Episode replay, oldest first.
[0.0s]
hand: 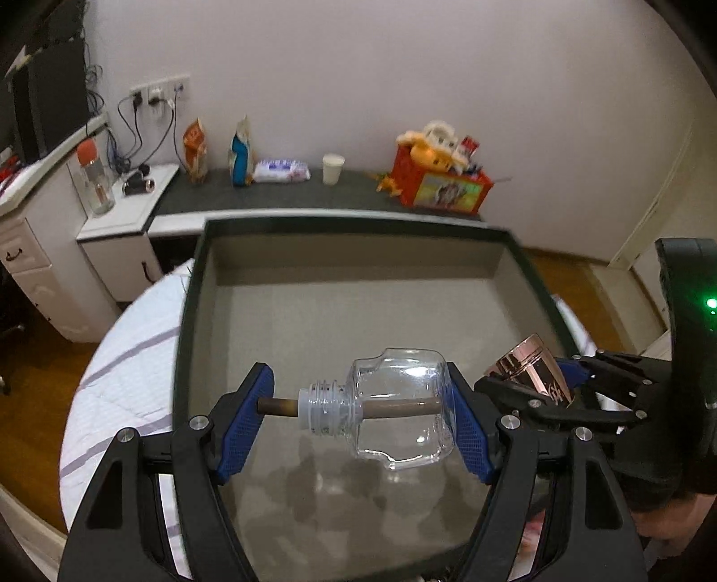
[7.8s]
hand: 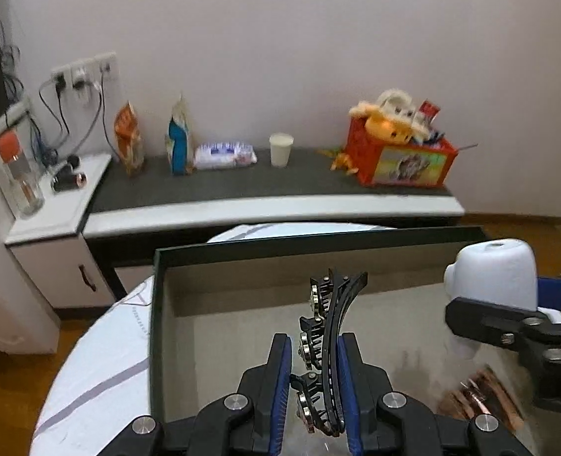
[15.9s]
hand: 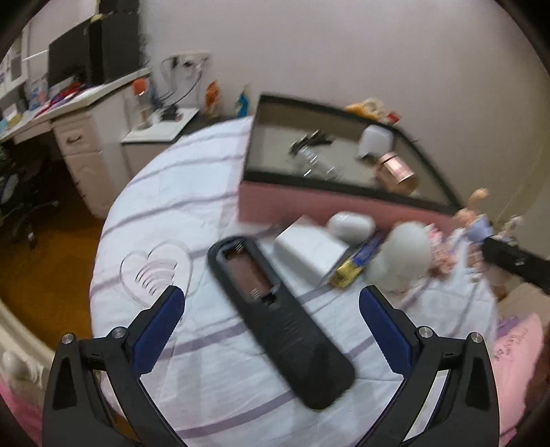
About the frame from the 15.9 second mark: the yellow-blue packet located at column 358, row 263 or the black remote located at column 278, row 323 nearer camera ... The black remote.
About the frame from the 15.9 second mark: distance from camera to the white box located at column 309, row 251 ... 163 millimetres.
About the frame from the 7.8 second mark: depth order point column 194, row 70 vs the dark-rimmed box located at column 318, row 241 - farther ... Point column 194, row 70.
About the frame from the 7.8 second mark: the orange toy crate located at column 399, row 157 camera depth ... 866 millimetres.
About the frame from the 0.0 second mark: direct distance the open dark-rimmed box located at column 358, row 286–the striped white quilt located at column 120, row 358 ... 212 millimetres.
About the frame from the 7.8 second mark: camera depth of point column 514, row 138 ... 1118 millimetres.
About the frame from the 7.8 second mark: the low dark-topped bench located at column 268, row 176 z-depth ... 919 millimetres.
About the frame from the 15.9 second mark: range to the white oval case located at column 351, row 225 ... 171 millimetres.
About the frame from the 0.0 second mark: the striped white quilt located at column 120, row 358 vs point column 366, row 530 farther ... The striped white quilt located at column 120, row 358.
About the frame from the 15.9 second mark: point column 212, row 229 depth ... 184 millimetres.
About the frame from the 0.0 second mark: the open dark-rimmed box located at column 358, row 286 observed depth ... 238 millimetres.
